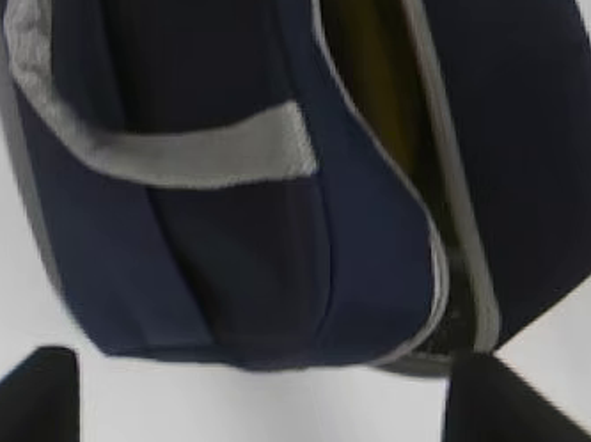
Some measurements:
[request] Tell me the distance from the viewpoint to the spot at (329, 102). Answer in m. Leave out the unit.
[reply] 0.217
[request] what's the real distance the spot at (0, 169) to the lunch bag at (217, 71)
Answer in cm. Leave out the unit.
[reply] 19.5
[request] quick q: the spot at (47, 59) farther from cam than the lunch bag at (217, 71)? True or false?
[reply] true
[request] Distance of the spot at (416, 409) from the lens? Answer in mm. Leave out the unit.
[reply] 495
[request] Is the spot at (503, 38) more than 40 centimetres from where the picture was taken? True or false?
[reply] false
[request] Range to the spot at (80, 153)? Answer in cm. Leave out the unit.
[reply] 28.4
